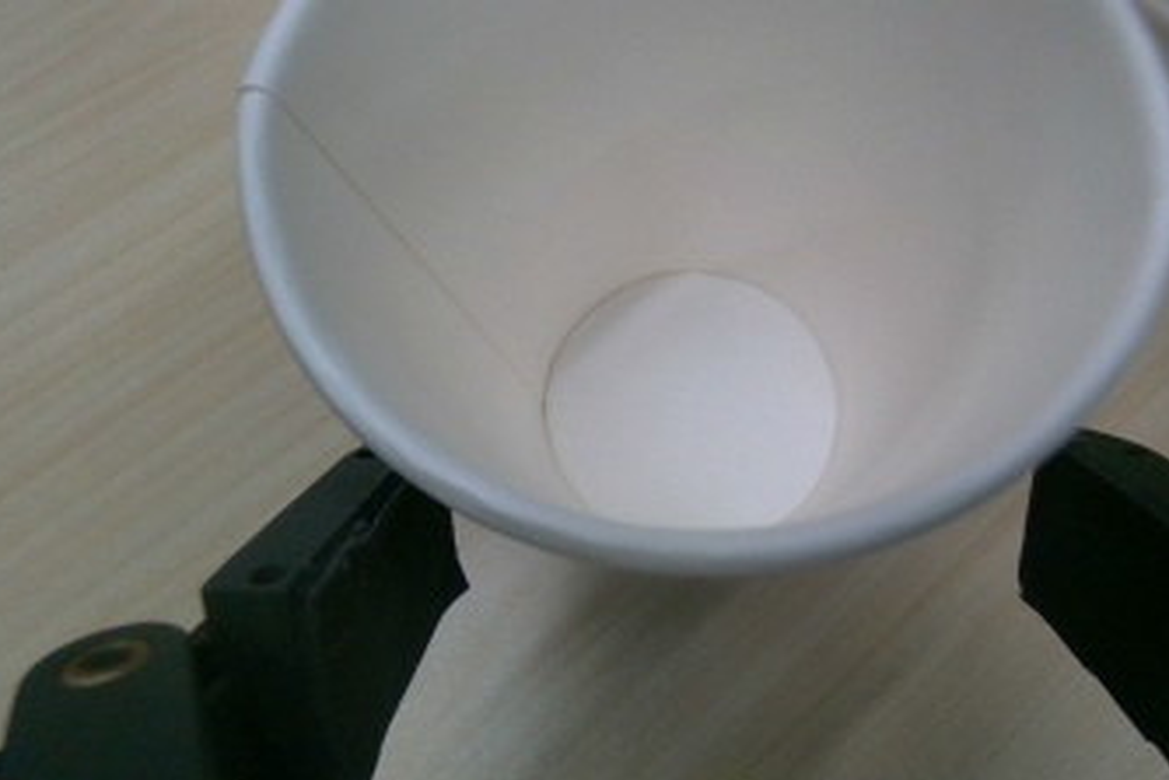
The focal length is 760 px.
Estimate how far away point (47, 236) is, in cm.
17.2
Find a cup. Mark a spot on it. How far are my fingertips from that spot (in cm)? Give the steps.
Where the fingertips would meet: pixel (730, 470), depth ≈ 11.4 cm
Cup: pixel (712, 257), depth ≈ 15.6 cm
Forward = object depth − fingertip depth = 15.6 − 11.4 = 4.2 cm
Right of the fingertips ≈ 0.0 cm
Down from the fingertips ≈ -4.1 cm
Total distance = √(forward² + right² + down²) = √(4.2² + 0.0² + (-4.1)²) = 5.9 cm
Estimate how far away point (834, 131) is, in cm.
11.9
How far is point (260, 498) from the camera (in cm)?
15.4
